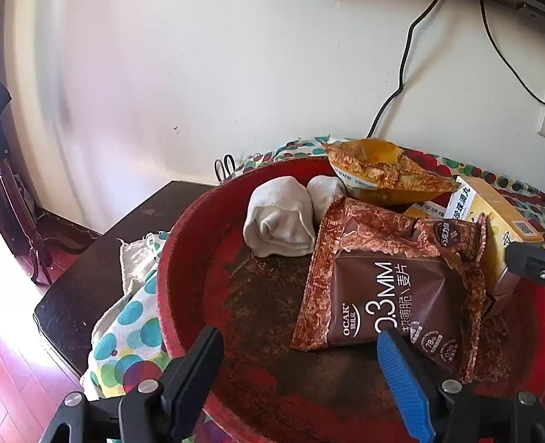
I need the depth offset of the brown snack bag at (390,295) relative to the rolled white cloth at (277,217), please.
-2.7 in.

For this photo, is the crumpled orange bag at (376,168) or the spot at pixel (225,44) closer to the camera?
The crumpled orange bag at (376,168).

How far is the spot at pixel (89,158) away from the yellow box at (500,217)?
44.7 in.

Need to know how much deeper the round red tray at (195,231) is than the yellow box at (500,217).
3.3 in.

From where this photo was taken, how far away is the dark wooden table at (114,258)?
18.3 in.

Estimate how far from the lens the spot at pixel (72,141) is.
34.2 in.

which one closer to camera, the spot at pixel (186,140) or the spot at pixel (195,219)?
The spot at pixel (195,219).

